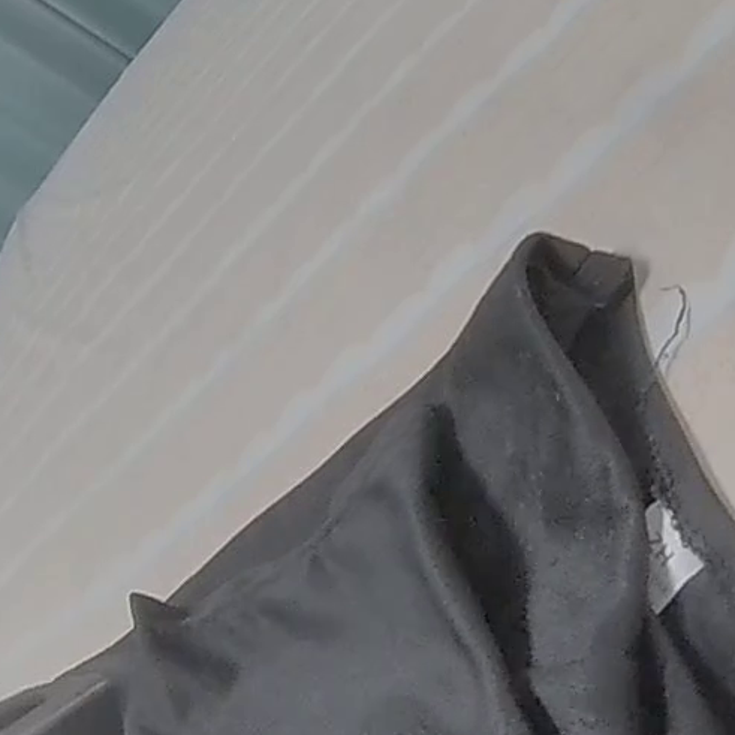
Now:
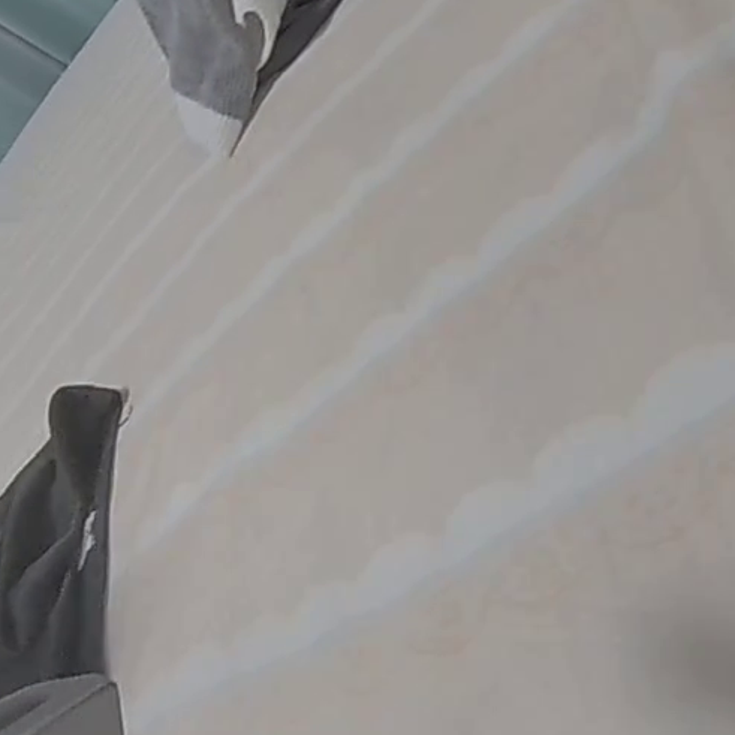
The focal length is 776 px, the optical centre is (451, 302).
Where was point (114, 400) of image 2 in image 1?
[622, 267]
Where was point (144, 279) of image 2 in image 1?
[555, 119]
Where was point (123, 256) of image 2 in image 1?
[448, 121]
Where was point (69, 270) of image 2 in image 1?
[285, 186]
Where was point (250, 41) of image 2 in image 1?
out of view
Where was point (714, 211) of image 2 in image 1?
out of view
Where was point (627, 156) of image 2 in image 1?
out of view
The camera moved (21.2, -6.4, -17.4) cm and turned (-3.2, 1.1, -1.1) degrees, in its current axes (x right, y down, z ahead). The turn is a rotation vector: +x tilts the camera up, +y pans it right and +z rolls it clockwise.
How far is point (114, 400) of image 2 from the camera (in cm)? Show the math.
Match in image 1: (622, 267)
Lens distortion: too large to triangulate
Estimated depth ~ 37.5 cm
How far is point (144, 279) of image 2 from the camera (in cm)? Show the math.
Match in image 1: (555, 119)
Lens distortion: too large to triangulate
Estimated depth ~ 43.6 cm
